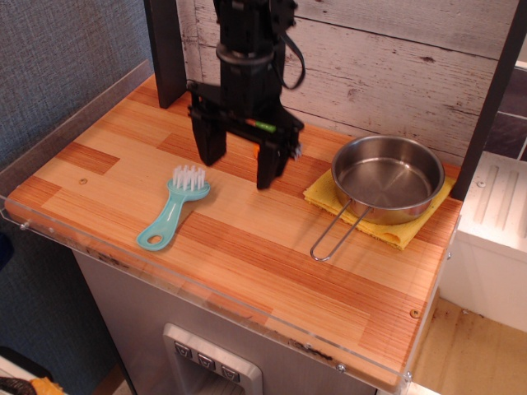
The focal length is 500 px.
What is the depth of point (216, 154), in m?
0.428
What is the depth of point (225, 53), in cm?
33.8
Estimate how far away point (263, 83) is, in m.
0.359
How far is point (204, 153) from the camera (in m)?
0.411
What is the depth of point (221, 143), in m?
0.428
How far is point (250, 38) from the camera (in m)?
0.326
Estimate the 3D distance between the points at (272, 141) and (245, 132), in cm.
2.8
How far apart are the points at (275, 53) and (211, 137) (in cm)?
9.0
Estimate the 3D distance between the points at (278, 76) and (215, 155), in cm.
9.1
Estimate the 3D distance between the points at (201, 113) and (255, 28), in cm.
9.2
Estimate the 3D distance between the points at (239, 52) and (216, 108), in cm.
7.4
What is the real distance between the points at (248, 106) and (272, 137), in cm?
3.0
